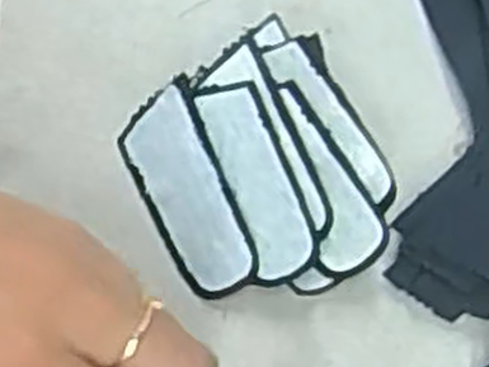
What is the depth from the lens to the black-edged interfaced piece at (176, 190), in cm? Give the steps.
Edge pixels: (145, 103), (231, 295)
Actual size across the line of sight ≈ 7.3 cm
Size in pixels = √((231 - 145)² + (295 - 103)²) = 210 px
Focal length ≈ 1010 px
Depth = focal length × actual size / size in pixels = 1010 × 7.3 / 210 = 35.1 cm
